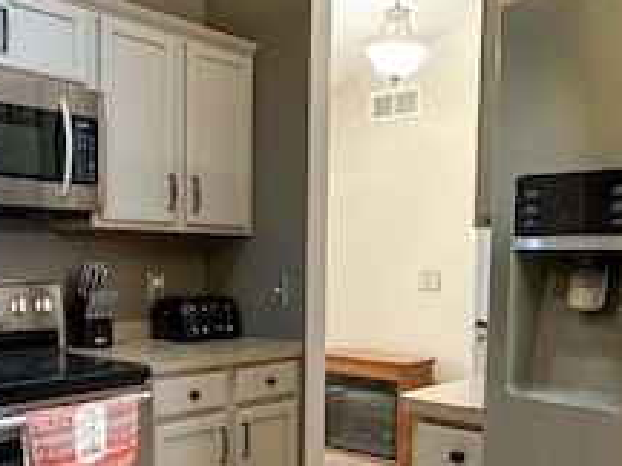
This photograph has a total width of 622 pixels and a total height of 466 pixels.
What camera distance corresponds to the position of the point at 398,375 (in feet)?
15.8

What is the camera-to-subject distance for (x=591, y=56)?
1.40 metres

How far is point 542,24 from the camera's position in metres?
1.47

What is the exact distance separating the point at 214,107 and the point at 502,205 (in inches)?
78.9

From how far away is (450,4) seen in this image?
16.0ft

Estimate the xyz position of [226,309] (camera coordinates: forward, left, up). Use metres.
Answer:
(3.35, 0.38, -0.36)

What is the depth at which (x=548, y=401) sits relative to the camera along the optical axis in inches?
55.5

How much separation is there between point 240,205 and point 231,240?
0.65ft

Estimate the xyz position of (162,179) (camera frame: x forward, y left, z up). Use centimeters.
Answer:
(311, 60, 20)

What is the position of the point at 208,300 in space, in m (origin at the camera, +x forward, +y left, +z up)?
(3.32, 0.45, -0.31)

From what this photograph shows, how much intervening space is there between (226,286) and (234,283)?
0.06 m

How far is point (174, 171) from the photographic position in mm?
3155

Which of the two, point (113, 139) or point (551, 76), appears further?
point (113, 139)

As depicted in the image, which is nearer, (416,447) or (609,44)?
(609,44)

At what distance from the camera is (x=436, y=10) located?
4.92 m

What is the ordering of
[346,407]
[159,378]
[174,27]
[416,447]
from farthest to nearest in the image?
[346,407], [174,27], [159,378], [416,447]

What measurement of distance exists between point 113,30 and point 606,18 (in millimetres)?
2064

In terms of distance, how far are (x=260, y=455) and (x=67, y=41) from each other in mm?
1729

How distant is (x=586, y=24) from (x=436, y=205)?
3.80m

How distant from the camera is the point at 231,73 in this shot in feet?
11.1

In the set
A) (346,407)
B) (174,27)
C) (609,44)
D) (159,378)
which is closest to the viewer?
(609,44)

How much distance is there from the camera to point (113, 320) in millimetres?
3189

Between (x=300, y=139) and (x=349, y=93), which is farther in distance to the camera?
(x=349, y=93)
